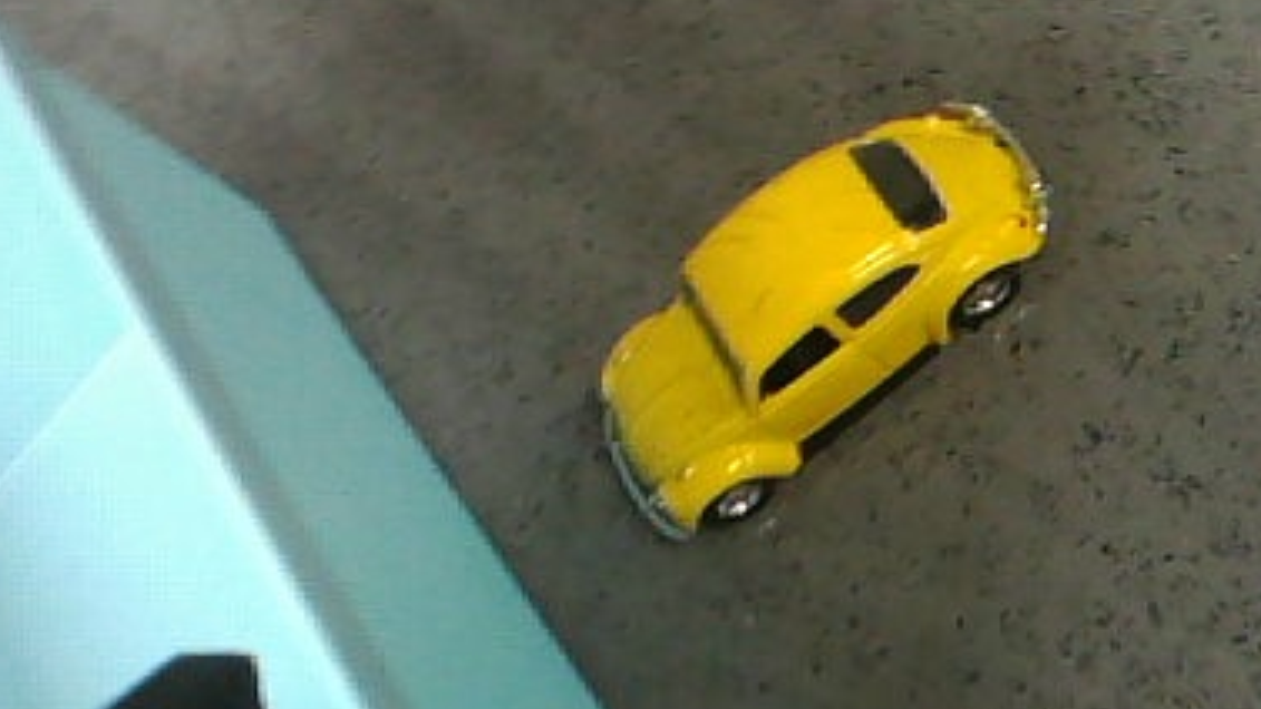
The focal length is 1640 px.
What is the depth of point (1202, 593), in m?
0.311
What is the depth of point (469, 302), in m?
0.421
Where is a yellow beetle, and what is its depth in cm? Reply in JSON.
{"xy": [891, 239], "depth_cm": 32.3}
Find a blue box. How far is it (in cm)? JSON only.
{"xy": [71, 439], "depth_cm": 46.9}
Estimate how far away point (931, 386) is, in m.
0.352
